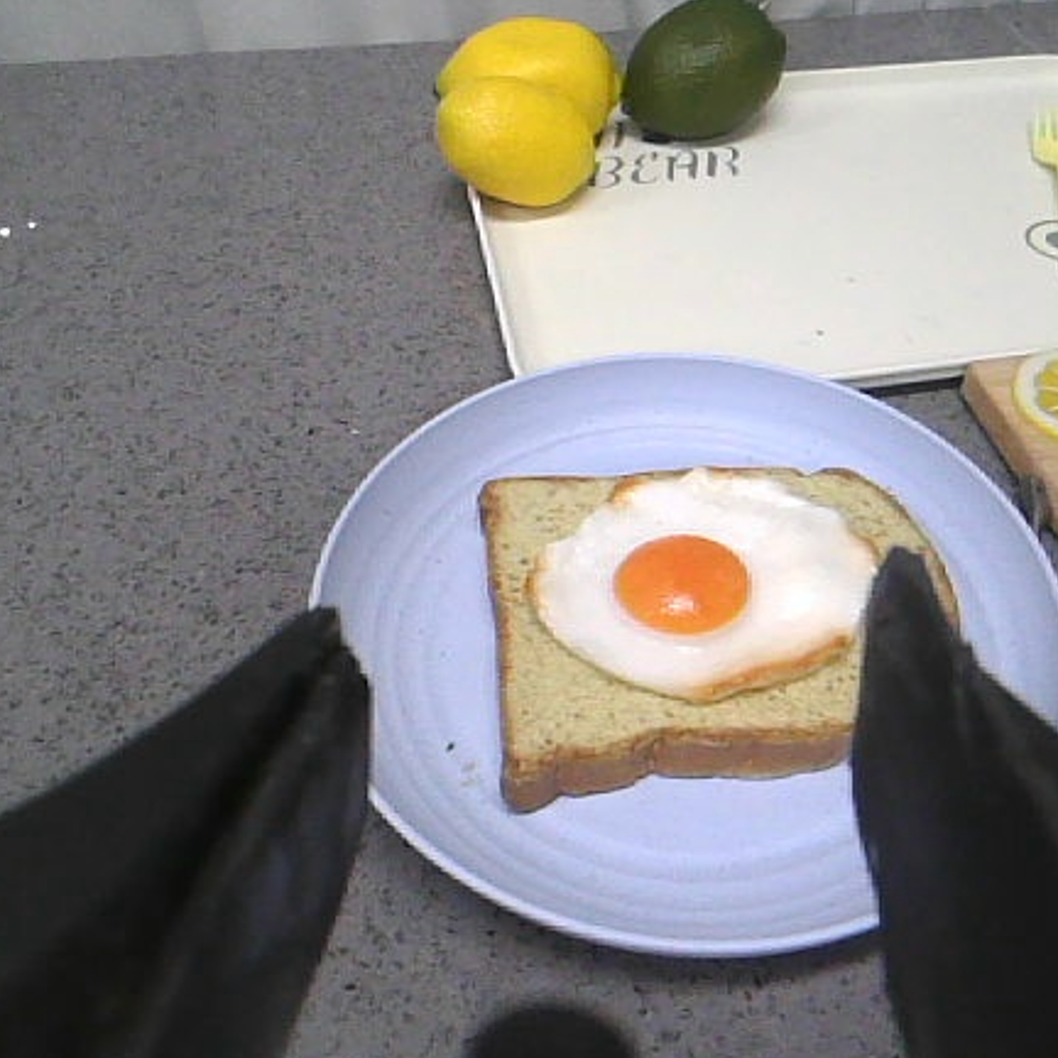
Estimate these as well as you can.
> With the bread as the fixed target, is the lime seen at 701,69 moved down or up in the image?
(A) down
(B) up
A
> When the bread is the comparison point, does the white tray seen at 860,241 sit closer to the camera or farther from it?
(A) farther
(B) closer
A
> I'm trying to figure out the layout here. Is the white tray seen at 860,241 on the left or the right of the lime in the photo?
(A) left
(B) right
B
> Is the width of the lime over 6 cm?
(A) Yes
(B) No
A
